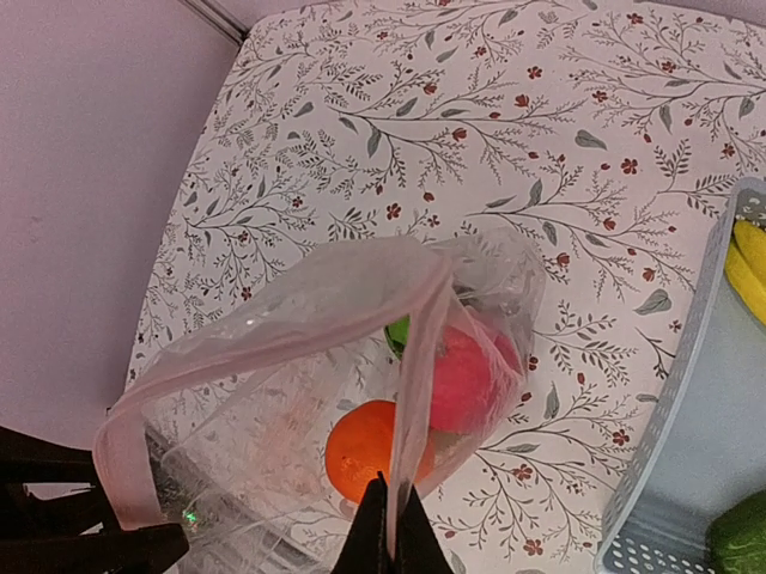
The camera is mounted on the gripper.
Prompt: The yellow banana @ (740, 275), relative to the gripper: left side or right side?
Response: right

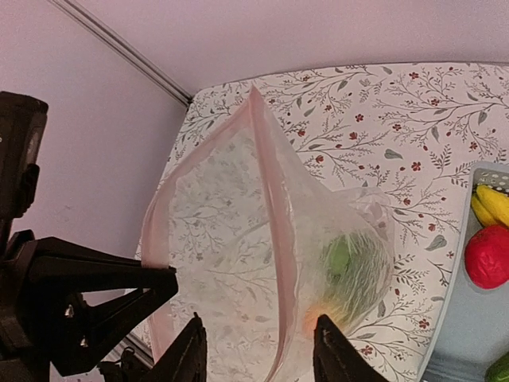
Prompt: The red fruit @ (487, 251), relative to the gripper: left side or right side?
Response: right

